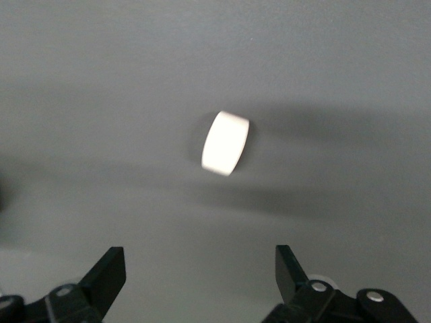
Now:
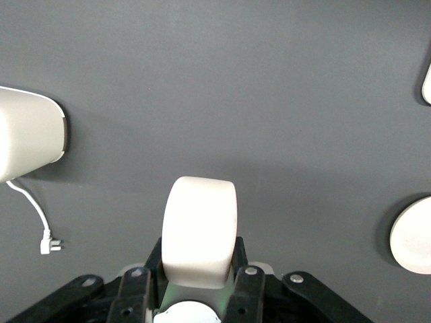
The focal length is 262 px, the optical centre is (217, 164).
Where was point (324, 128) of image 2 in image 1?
[404, 178]
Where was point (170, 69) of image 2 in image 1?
[117, 87]
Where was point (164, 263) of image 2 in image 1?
moved
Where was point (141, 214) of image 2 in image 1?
hidden
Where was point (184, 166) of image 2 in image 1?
[162, 233]
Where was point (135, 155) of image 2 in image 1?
[89, 216]
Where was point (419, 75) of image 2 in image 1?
out of view
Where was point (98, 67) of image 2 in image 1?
[7, 90]
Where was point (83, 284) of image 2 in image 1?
on the gripper
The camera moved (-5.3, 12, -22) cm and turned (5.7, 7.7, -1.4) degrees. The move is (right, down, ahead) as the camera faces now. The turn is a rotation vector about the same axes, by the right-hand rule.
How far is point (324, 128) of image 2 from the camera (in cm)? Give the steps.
Match in image 1: (404, 178)
Lens distortion: small
Without the rotation = (404, 178) rotated by (-5.7, -7.7, 1.4) degrees = (356, 206)
Parallax in y = 206 - 128 = 78 px
Pixels from centre = 206 - 164 = 42 px
Depth = (focal length · move down - pixels from centre · move ahead) / parallax = (262 · 12 - 42 · (-22)) / 78 = (3144 - (-924)) / 78 = 4068 / 78 = 52.2 cm
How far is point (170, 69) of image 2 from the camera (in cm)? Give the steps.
Match in image 1: (117, 87)
Lens distortion: small
Without the rotation = (117, 87) rotated by (-5.7, -7.7, 1.4) degrees = (79, 108)
Parallax in x = 79 - 170 = -91 px
Pixels from centre = 79 - 217 = -138 px
Depth = (focal length · move right - pixels from centre · move ahead) / parallax = (262 · (-5.3) - (-138) · (-22)) / (-91) = (-1388.6 - 3036) / (-91) = -4424.6 / (-91) = 48.6 cm
